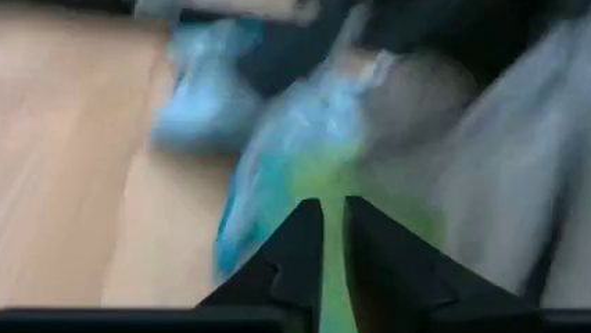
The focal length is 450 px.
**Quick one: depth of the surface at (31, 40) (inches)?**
About 16.8 inches.

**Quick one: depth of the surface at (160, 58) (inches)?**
About 17.9 inches.

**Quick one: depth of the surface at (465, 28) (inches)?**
About 5.6 inches.

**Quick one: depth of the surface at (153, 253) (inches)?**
About 11.1 inches.

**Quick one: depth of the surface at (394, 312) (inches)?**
About 2.8 inches.

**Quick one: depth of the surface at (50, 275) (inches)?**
About 10.0 inches.

